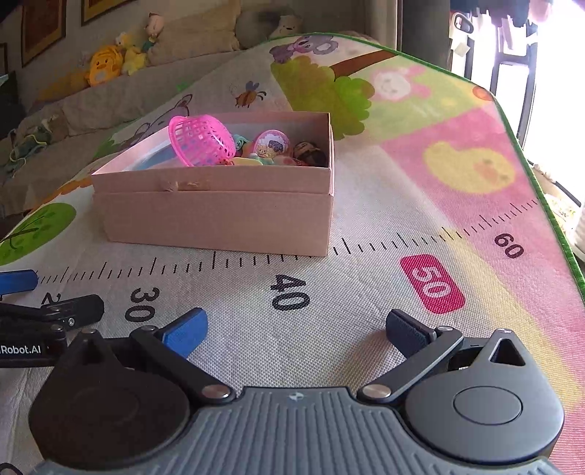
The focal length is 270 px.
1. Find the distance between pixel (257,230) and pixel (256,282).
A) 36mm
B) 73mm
A
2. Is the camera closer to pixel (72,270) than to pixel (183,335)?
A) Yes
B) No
B
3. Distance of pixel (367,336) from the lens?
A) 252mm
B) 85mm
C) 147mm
C
